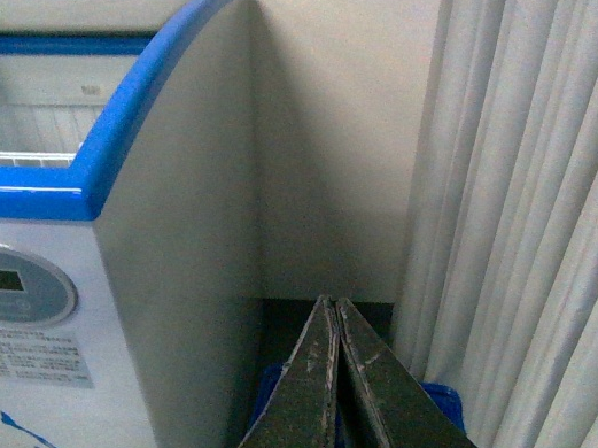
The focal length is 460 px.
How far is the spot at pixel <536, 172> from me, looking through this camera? ~44.6 centimetres.
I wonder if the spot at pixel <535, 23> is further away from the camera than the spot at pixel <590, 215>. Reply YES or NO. YES.
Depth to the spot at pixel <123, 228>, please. ~33.3 centimetres.
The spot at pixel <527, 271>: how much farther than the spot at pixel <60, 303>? ~13.8 centimetres.
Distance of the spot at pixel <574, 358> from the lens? ~37.8 centimetres.
